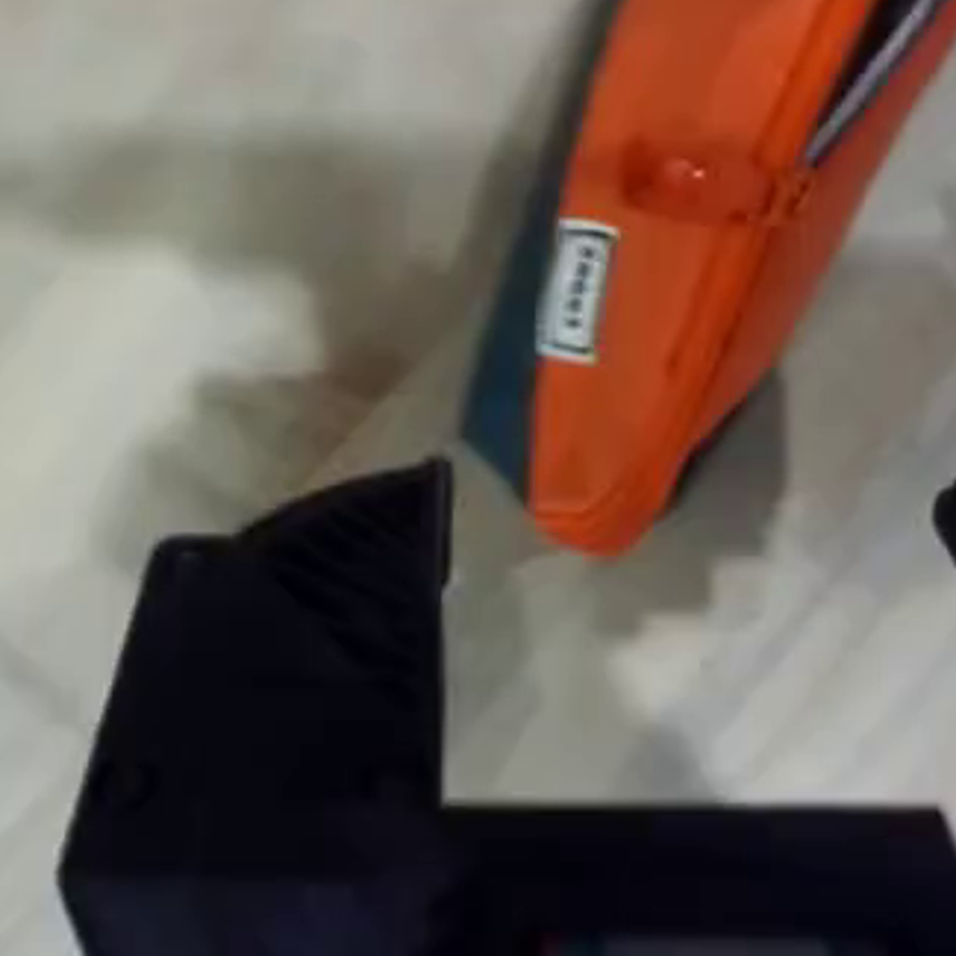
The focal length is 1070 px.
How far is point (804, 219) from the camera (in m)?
0.230
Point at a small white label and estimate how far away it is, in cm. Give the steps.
Position in the image: (586, 239)
Edges: (564, 357), (588, 220)
Size in pixels = sqrt((588 - 564)**2 + (357 - 220)**2) = 139 px
Physical size ~ 3.3 cm
Depth = focal length * physical size / size in pixels = 1070 * 3.3 / 139 = 25.4 cm
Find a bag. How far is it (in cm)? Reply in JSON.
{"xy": [795, 1], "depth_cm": 20.9}
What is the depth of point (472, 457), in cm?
31.6
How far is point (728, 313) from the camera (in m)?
0.226
